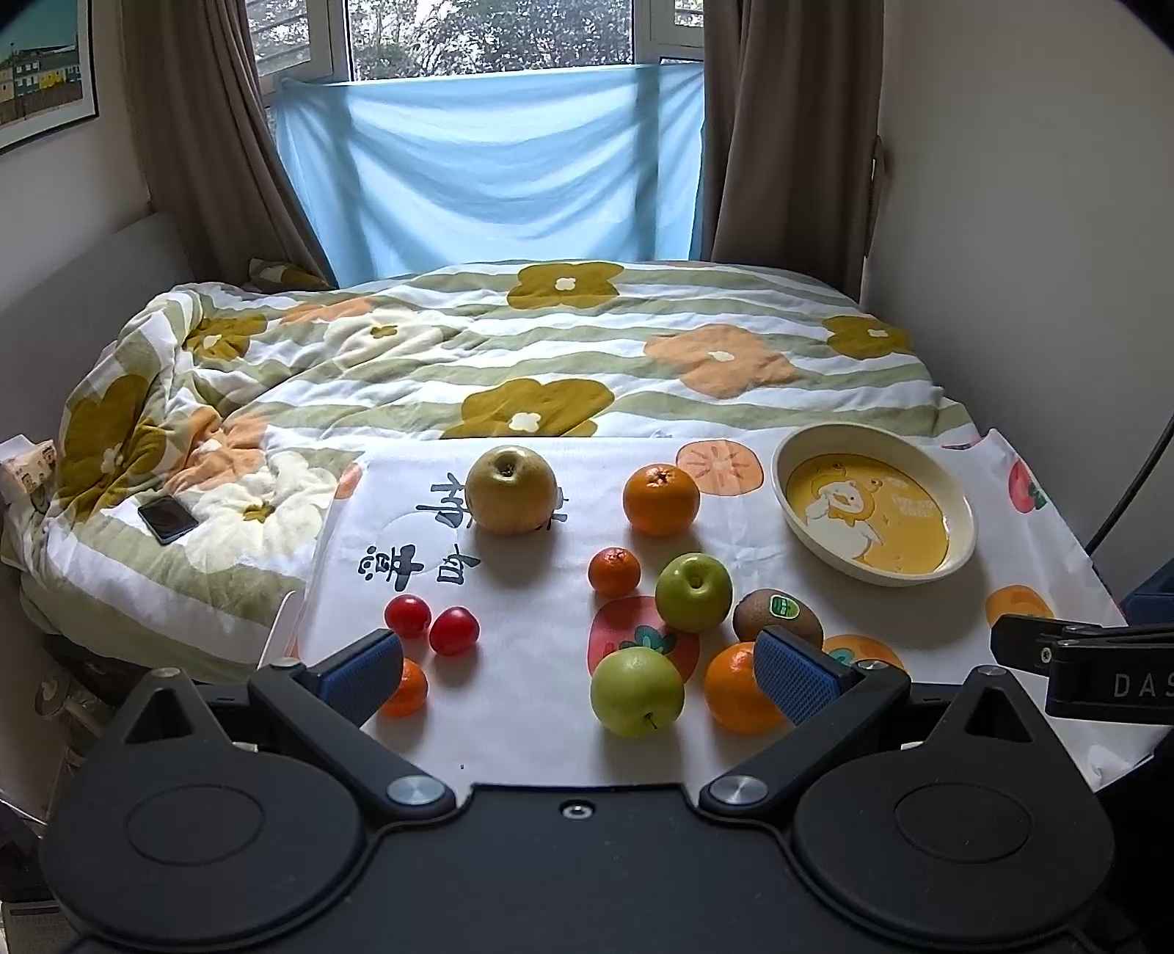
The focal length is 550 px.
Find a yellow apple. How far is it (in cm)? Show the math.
Pixel: (512, 490)
Edges: (467, 503), (556, 477)
Span in the image = sqrt((556 - 467)^2 + (503 - 477)^2) = 93 px
Real span ≈ 7.1 cm
Distance from the camera = focal length * real span / span in the image = 550 * 7.1 / 93 = 42.0 cm
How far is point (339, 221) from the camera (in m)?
1.450
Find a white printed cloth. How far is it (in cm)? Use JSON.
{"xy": [514, 734], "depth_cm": 31.6}
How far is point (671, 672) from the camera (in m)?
0.298
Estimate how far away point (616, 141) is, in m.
1.359
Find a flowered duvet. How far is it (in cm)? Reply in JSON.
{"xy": [514, 353], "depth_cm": 103.4}
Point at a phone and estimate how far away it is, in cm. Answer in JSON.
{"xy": [167, 519], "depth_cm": 71.5}
